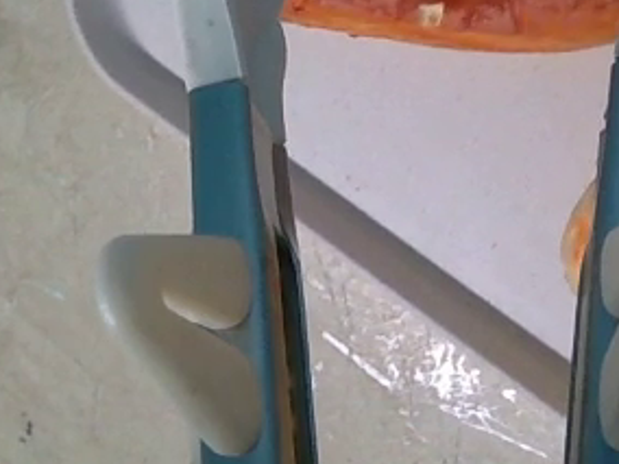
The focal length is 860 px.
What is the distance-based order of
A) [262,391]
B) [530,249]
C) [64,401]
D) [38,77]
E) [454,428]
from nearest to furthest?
[262,391] → [530,249] → [454,428] → [38,77] → [64,401]

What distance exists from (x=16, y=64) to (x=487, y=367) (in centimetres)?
18.0

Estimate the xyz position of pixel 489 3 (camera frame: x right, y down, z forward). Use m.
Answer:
(0.038, -0.048, 0.176)

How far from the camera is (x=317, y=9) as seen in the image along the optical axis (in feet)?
0.646

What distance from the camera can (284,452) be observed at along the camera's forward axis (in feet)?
0.249

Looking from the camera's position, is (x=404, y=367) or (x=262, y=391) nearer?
(x=262, y=391)

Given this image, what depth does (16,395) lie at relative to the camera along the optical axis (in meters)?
0.336

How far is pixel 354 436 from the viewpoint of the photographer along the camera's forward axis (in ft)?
0.865

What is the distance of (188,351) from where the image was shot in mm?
76

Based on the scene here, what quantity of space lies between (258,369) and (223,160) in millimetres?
21

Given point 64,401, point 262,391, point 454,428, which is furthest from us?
point 64,401

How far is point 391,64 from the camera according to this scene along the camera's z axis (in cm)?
22.2

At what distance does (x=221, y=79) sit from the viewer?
0.088 meters

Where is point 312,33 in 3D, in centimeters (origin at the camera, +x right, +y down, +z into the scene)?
(0.1, -5.3, 23.0)

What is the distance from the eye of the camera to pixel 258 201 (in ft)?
0.276

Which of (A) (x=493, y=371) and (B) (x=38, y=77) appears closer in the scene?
(A) (x=493, y=371)

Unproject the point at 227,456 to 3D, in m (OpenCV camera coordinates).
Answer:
(-0.007, 0.020, 0.076)

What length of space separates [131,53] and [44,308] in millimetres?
104

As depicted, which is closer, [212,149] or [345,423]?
[212,149]

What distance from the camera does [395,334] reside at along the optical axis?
24.6 centimetres

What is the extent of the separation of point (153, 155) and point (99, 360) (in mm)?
82

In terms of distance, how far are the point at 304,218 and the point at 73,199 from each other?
92 millimetres
